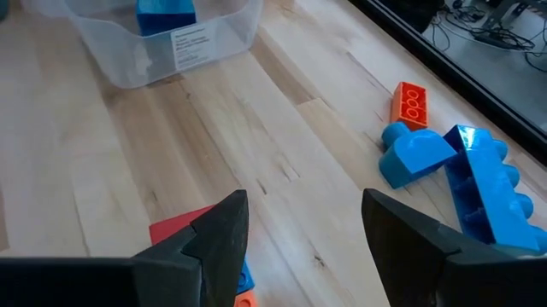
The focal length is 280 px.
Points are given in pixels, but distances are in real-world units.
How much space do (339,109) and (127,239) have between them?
0.802 feet

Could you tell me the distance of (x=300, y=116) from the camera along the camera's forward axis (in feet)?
0.998

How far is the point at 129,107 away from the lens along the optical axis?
0.899 ft

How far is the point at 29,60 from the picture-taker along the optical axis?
0.942 ft

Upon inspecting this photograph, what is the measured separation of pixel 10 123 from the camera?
24.4cm

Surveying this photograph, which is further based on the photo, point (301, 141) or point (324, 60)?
point (324, 60)

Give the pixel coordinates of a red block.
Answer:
(171, 227)

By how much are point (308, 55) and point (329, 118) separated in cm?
11.1

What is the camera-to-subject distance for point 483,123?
1.139 ft

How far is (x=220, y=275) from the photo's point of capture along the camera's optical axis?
7.2 cm

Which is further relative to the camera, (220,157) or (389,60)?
(389,60)

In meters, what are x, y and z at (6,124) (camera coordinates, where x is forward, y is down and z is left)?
(0.243, -0.027, 0.240)

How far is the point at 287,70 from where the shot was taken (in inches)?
13.50

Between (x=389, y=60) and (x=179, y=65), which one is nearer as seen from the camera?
(x=179, y=65)

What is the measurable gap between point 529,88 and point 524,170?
2365 millimetres

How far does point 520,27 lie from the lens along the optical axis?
252.0 centimetres

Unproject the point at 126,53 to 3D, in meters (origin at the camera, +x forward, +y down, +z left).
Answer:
(0.249, -0.092, 0.137)

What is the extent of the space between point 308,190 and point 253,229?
6.2 cm
